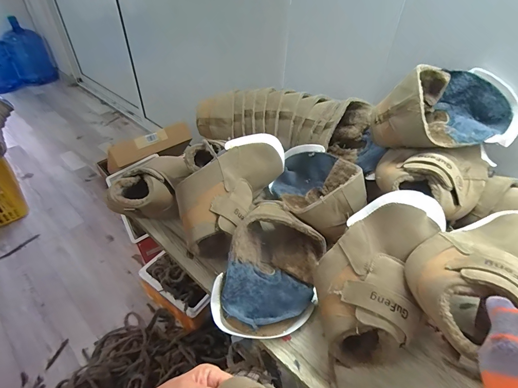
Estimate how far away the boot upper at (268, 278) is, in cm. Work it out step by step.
Opposite edges: (282, 206), (229, 334)
True size ≈ 24.5 cm
Size in the image = √((282 − 229)² + (334 − 206)²) = 139 px
Focal length ≈ 290 px
Depth = focal length × true size ÷ size in the image = 290 × 24.5 ÷ 139 = 51.1 cm
